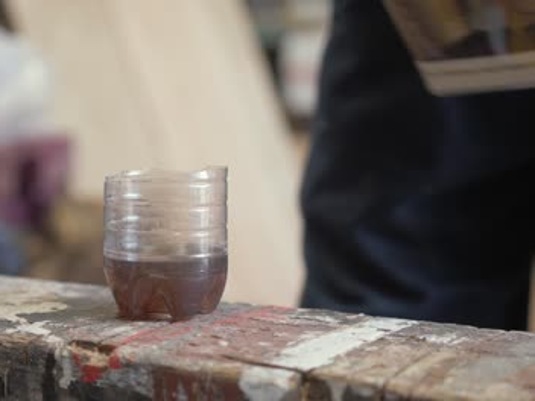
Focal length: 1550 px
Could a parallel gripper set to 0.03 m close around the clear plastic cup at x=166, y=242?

No

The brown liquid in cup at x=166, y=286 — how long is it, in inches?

2.9 in

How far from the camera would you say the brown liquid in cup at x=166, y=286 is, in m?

1.011 m

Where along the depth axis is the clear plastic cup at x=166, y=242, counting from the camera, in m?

1.017 m

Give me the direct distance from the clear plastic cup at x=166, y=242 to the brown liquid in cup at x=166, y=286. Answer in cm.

2.9 cm

